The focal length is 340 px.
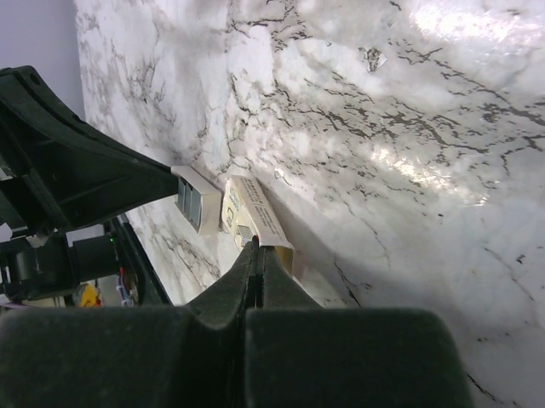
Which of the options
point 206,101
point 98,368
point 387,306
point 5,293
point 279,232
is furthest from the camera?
point 5,293

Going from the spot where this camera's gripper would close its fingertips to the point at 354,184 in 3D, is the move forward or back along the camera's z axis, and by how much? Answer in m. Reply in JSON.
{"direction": "back", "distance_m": 0.025}

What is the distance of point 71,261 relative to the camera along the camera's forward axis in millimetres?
456

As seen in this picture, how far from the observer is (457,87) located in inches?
3.50

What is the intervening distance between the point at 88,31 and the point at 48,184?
37.5 cm

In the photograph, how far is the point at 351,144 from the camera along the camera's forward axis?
4.79 inches

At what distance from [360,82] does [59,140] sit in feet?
0.581

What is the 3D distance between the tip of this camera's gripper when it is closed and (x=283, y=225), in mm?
21

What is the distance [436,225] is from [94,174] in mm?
208

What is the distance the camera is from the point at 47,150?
203 mm

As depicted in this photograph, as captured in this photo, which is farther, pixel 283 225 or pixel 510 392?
pixel 283 225

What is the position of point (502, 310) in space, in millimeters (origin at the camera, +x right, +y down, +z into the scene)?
(61, 28, 89)

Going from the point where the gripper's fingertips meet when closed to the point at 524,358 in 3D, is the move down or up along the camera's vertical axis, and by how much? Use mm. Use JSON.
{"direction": "down", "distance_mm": 20}

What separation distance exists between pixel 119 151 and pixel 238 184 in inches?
4.15

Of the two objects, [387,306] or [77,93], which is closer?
[387,306]

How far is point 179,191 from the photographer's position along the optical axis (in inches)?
9.55

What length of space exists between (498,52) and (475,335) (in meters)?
0.077

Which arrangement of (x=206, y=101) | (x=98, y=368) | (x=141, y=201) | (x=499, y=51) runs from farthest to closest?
(x=141, y=201) > (x=206, y=101) > (x=499, y=51) > (x=98, y=368)

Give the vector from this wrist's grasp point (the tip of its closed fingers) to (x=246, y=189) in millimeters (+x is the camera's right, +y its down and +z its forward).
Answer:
(-8, -28, 17)

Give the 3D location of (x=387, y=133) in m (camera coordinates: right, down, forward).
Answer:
(0.037, -0.024, 0.109)

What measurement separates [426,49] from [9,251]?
49.8 centimetres

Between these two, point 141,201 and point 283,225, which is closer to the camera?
point 283,225

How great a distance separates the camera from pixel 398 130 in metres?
0.106

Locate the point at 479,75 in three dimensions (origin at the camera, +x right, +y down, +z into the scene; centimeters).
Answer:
(5.2, -3.3, 8.4)

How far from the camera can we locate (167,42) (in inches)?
9.64

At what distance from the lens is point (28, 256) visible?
41.6 centimetres

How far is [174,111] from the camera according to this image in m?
0.254
